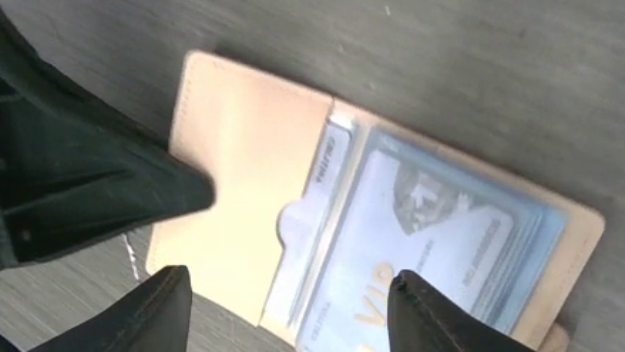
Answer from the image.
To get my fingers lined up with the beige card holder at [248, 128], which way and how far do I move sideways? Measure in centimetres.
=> 1.5 centimetres left
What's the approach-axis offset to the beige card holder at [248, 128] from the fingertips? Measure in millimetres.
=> 92 millimetres
